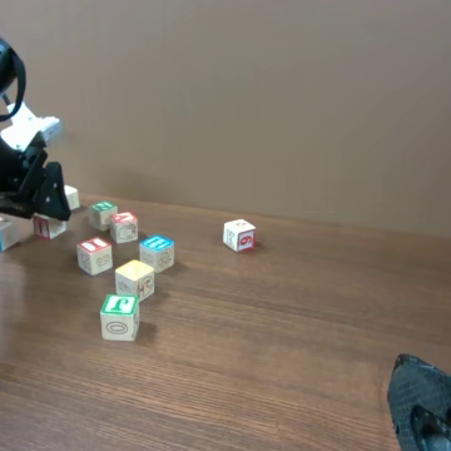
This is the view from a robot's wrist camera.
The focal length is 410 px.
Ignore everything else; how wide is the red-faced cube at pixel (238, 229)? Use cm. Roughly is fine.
4 centimetres or so.

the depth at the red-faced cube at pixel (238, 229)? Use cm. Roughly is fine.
The red-faced cube at pixel (238, 229) sits about 52 centimetres away.

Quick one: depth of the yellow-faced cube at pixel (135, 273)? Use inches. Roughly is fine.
It's 16 inches away.

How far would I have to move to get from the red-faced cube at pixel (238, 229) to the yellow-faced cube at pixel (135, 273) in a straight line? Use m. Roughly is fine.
Just about 0.16 metres.

